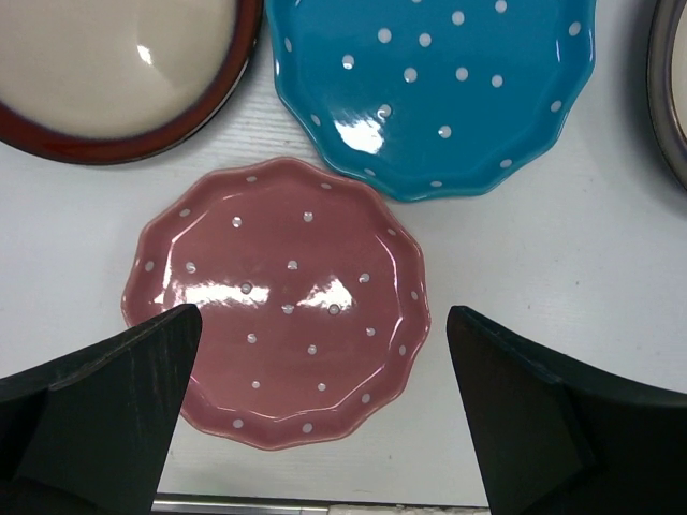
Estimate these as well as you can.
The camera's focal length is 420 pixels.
distance from the maroon-rimmed plate at [107, 75] to point [461, 271] is roughly 10 inches
From the lens, point [374, 425] is about 13 inches away.
Measured from the camera, the maroon-rimmed plate at [107, 75] is 10 inches away.
